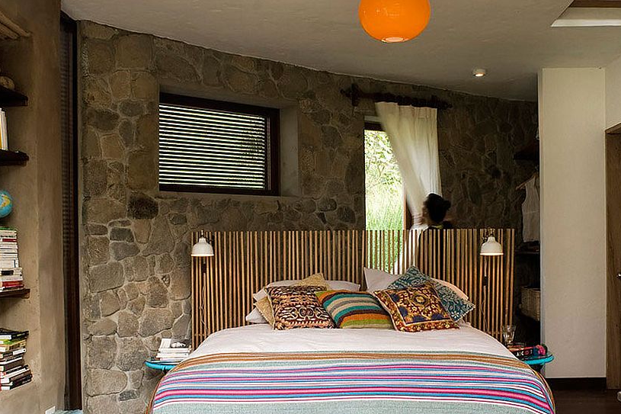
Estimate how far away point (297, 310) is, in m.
4.54
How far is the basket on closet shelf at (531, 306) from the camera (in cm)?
675.8
